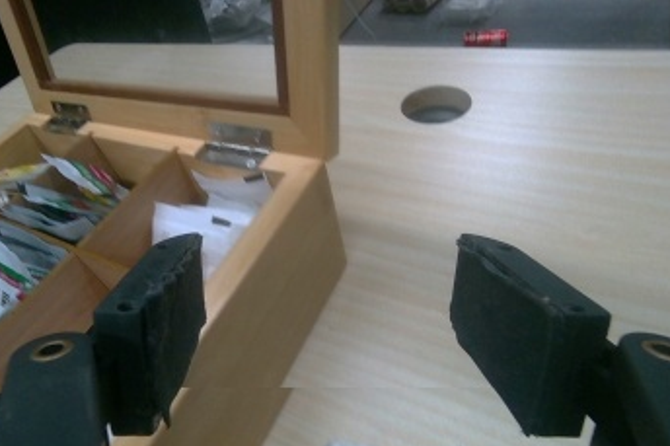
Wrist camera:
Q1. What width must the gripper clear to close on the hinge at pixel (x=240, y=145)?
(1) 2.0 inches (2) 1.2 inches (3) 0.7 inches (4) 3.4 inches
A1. 3

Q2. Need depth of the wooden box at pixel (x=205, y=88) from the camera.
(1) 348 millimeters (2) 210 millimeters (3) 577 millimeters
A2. 2

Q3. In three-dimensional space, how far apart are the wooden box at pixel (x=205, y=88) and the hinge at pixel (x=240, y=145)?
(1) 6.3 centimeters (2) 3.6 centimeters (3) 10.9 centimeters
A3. 2

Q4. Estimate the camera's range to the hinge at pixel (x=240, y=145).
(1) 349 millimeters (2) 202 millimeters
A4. 2

